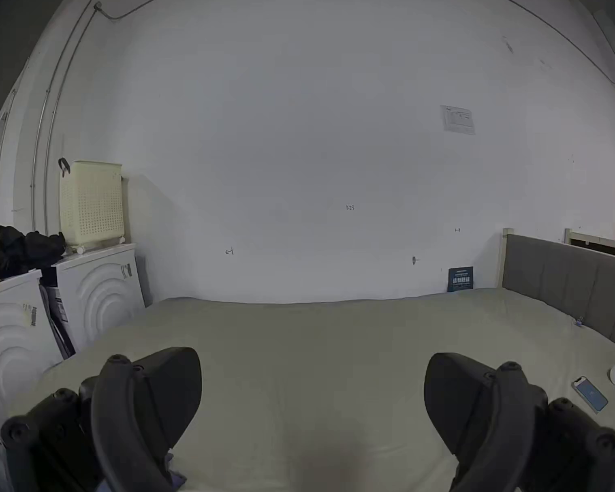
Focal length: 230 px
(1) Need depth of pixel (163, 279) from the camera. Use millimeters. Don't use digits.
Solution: one thousand two hundred fifty-six millimetres
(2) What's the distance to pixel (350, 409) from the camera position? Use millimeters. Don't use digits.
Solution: four hundred thirty-six millimetres
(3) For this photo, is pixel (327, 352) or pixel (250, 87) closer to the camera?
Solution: pixel (327, 352)
